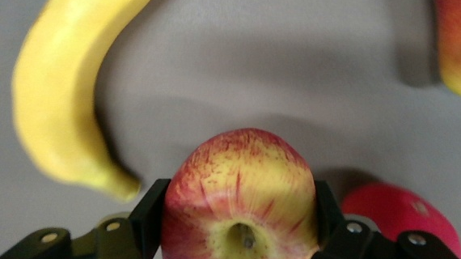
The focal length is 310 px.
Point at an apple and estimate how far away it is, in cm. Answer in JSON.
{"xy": [239, 206], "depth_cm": 12.8}
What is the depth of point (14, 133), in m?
0.219
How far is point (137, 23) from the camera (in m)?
0.205
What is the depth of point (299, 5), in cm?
20.3
